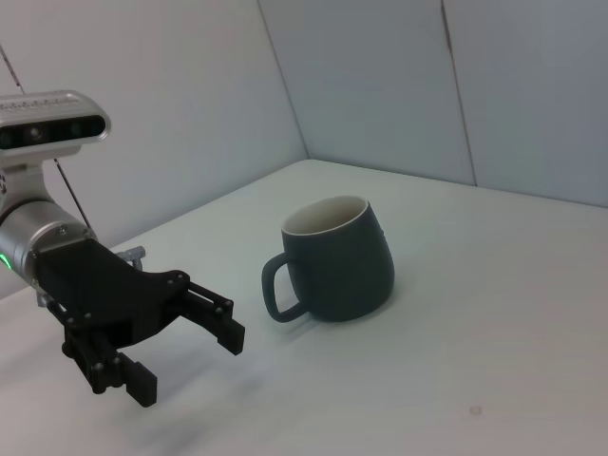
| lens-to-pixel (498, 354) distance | 16.1 inches |
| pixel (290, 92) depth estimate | 37.7 inches |
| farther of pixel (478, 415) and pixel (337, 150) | pixel (337, 150) |
